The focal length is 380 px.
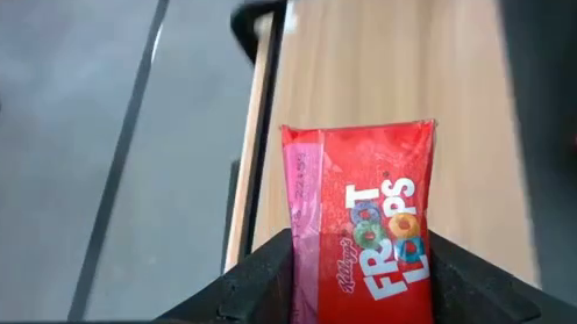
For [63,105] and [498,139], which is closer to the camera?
[498,139]

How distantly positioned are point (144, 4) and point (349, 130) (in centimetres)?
236.1

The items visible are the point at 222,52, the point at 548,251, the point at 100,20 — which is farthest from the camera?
the point at 100,20

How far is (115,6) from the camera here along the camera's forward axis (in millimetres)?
2253

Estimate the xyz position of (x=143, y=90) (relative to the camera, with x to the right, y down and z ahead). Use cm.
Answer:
(-67.5, -33.6, 184.9)

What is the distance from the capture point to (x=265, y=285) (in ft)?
0.229

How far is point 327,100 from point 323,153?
23.4 centimetres

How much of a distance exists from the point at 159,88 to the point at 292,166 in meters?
1.836

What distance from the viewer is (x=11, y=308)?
156.3cm

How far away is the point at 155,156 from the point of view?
163.6 centimetres

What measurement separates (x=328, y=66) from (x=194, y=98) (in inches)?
56.62

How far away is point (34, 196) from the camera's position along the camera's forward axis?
1804 mm

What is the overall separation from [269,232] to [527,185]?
0.206 m

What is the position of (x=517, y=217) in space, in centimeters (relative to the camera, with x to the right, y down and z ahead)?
(15.1, 3.7, 23.3)

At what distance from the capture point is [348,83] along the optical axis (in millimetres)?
328

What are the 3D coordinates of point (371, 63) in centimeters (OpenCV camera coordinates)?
(7.3, -8.6, 32.9)

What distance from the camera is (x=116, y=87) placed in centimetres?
192.5

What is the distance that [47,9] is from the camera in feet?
8.181

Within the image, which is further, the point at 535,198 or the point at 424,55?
the point at 424,55

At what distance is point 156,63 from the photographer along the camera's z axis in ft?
6.240

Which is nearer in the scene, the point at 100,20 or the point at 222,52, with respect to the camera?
the point at 222,52

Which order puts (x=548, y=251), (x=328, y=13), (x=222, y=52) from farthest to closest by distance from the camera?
(x=222, y=52) > (x=328, y=13) > (x=548, y=251)

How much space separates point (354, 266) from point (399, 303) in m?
0.013
